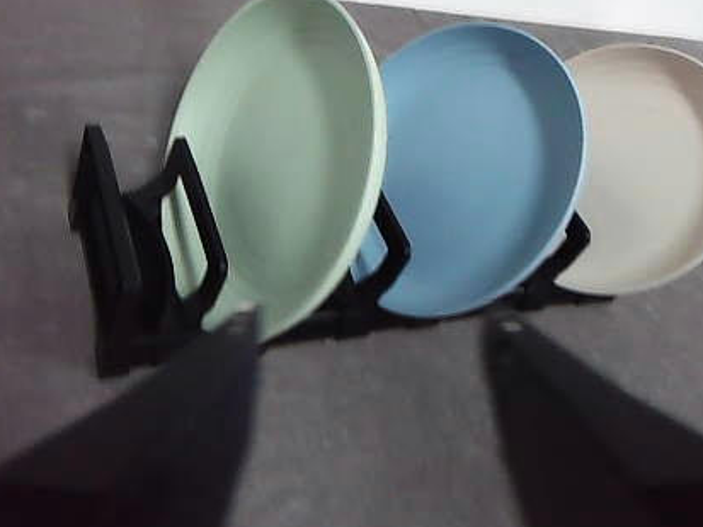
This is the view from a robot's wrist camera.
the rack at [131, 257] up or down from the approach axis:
down
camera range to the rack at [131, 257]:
39.7 centimeters
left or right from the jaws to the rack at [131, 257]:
left
